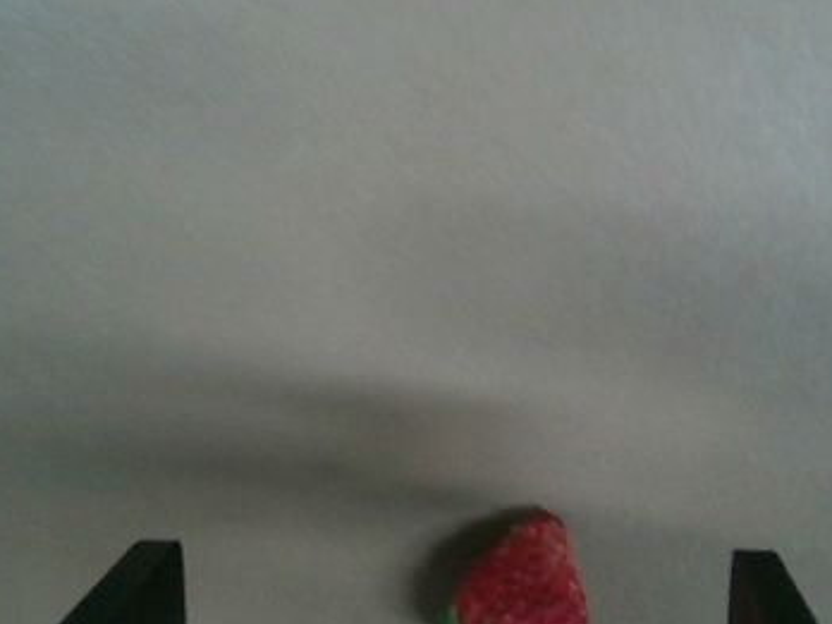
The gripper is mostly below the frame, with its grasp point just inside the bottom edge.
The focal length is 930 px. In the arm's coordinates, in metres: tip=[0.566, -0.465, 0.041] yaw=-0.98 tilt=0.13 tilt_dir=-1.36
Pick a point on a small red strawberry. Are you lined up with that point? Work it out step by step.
Small red strawberry: at (517, 622)
Going straight down, the gripper lands at: (446, 502)
Error right in the image ~ 0.013 m
Error up in the image ~ -0.018 m
Image right, in the arm's axes = (cos(yaw), sin(yaw)) = (cos(-0.98), sin(-0.98)) = (0.557, -0.830)
Image up, in the arm's axes = (-sin(yaw), cos(yaw)) = (0.830, 0.557)
Move = error right * image right + error up * image up = 0.013 * (0.557, -0.830) + (-0.018) * (0.830, 0.557) = (-0.008, -0.021) m
Goal = tip + move = (0.566, -0.465) + (-0.008, -0.021) = (0.558, -0.486) m
Distance to move = sqrt((-0.008)**2 + (-0.021)**2) = 0.022 m
Lined up (within 0.02 m)? 0.022 >= 0.02, so no
